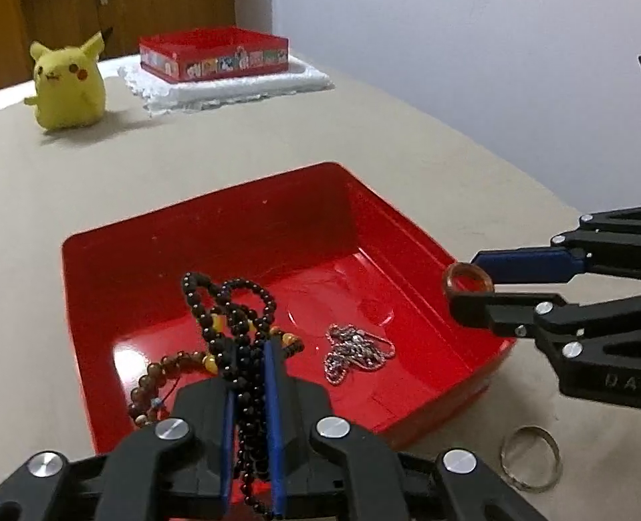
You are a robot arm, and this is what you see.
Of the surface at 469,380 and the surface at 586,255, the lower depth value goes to the surface at 586,255.
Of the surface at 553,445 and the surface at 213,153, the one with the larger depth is the surface at 213,153.
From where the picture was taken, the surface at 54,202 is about 41.0 cm away.
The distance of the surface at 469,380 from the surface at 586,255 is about 9.3 cm.
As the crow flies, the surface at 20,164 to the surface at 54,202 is 15.8 cm.
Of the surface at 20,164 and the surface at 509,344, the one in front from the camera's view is the surface at 509,344.
